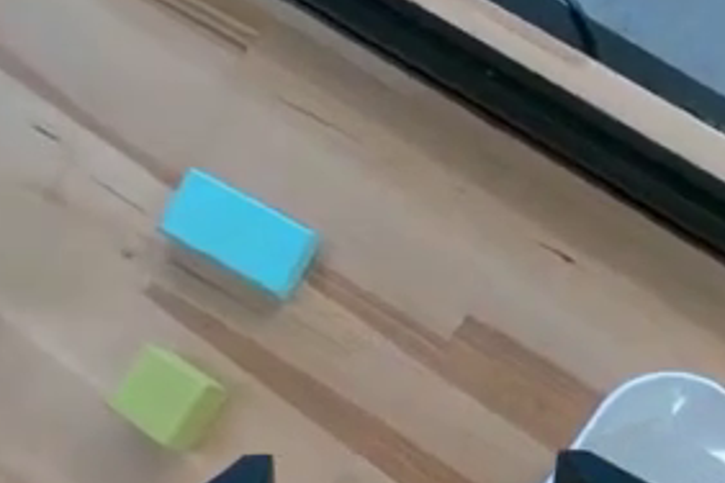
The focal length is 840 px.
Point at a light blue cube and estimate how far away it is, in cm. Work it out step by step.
Pixel: (217, 224)
Edges: (172, 198), (305, 271)
Apparent size = sqrt((305 - 172)^2 + (271 - 198)^2) = 152 px
Actual size: about 6.6 cm
Depth = focal length * actual size / apparent size = 840 * 6.6 / 152 = 36.5 cm
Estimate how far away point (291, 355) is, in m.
0.350
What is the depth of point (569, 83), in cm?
33.5
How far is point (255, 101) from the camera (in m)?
0.370
